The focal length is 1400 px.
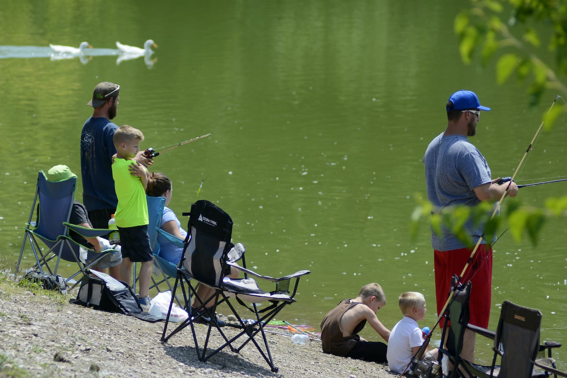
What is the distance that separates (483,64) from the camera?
347cm

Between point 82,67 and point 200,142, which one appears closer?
point 200,142

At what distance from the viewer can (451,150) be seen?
7687 mm

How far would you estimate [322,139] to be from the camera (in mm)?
24609

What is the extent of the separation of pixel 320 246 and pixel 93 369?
8.41 metres

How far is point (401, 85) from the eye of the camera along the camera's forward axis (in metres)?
33.9

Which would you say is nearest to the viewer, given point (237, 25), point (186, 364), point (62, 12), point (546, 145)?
point (186, 364)

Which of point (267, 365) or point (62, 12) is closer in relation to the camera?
point (267, 365)

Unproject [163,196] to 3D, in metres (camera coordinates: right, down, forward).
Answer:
(-0.89, 0.06, 10.34)

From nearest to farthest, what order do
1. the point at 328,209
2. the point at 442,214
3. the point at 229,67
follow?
1. the point at 442,214
2. the point at 328,209
3. the point at 229,67

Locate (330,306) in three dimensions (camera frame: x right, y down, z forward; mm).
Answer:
(403, 1003, 11898)

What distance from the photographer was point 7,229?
15.2 meters

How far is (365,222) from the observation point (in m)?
16.2

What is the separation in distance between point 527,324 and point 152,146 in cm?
1669

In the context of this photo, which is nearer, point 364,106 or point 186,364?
point 186,364

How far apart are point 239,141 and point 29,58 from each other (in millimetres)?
22303

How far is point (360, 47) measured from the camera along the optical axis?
46406mm

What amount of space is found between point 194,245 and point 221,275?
1.58 feet

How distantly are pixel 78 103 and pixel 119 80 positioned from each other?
277 inches

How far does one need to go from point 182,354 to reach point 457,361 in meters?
1.64

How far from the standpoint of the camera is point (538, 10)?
3.71m

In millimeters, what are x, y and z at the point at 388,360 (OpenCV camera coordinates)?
(662, 1085, 8836)

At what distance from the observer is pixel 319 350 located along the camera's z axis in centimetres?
961
